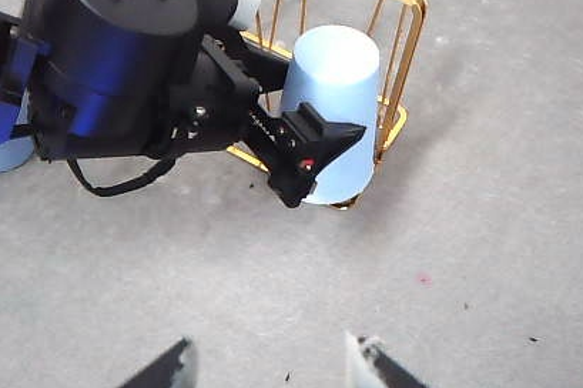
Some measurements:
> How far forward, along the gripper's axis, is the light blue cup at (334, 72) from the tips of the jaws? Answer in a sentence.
The gripper's remaining advance to be level with the light blue cup at (334, 72) is 289 mm.
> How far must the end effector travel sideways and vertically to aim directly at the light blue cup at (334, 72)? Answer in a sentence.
Centering the claw on the light blue cup at (334, 72) means moving it 32 mm to the right and 20 mm up.
